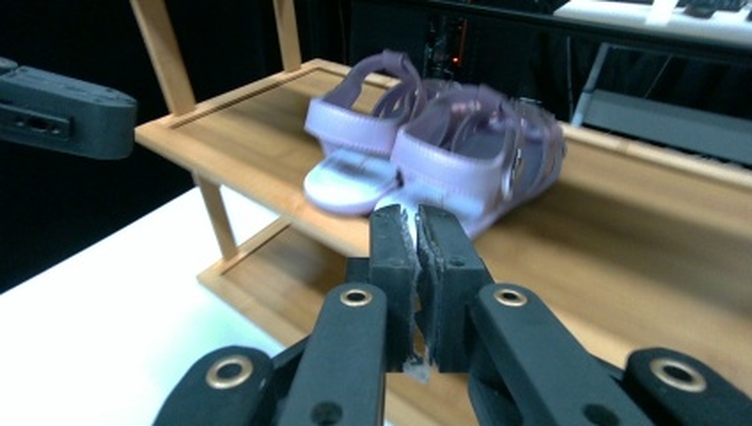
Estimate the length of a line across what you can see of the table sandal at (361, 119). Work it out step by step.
True size ≈ 10.4 cm
Endpoints: (330, 209), (386, 50)
Apparent size = √((386 − 330)² + (209 − 50)²) = 169 px
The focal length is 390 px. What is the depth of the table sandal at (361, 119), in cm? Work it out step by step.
Distance = focal length × true size / apparent size = 390 × 10.4 / 169 = 24.0 cm
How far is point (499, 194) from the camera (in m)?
0.193
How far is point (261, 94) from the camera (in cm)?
37.9
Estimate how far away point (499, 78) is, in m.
1.781
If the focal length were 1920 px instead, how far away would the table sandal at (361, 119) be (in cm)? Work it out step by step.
Distance = focal length × true size / apparent size = 1920 × 10.4 / 169 = 118.2 cm
